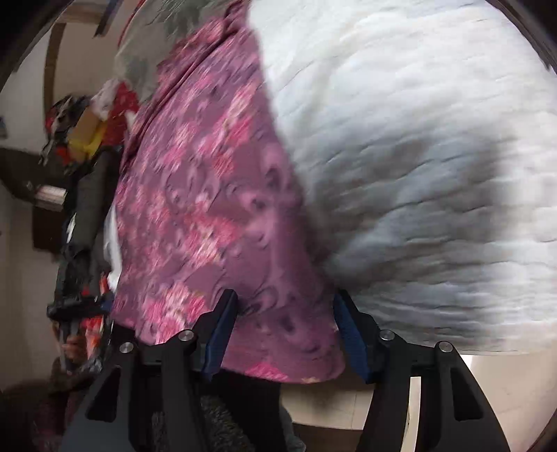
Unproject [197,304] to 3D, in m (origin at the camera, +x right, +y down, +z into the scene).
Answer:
(-0.057, 0.046, 0.134)

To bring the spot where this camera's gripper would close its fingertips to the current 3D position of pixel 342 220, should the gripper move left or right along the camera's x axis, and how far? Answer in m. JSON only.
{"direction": "right", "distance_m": 0.024}

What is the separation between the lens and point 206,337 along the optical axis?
0.08 m

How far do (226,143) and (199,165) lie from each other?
3.4 centimetres

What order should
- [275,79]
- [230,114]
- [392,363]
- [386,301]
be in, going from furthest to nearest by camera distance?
1. [230,114]
2. [275,79]
3. [386,301]
4. [392,363]

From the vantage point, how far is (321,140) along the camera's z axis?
80 mm

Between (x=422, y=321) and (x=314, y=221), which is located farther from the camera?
(x=314, y=221)

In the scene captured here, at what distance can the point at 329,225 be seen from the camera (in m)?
0.09

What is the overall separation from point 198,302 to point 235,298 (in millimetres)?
40

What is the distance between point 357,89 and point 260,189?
0.217 feet

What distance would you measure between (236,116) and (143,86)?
0.58 meters

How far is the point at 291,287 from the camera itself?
96 mm

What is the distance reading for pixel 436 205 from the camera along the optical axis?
5.5 centimetres

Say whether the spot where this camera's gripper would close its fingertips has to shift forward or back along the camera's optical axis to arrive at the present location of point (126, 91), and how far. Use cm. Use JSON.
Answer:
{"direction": "forward", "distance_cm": 41.4}

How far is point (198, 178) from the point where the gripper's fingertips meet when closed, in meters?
0.10

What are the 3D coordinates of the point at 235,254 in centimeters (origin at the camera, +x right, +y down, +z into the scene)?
(-2.5, 0.9, 11.6)

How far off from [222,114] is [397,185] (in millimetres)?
131

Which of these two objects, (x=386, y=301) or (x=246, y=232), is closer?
(x=386, y=301)

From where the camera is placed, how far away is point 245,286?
0.11 meters

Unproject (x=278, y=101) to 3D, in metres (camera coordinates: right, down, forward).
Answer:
(-0.001, -0.073, 0.098)

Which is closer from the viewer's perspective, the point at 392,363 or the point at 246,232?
the point at 392,363

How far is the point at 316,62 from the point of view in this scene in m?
0.08

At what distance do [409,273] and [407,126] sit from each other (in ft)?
0.18

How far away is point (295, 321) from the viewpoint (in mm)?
95

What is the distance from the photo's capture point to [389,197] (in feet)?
0.21

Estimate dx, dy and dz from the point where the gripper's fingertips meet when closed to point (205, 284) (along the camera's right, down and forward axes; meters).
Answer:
(-0.049, -0.006, 0.002)

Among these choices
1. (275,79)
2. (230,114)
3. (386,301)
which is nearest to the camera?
(386,301)
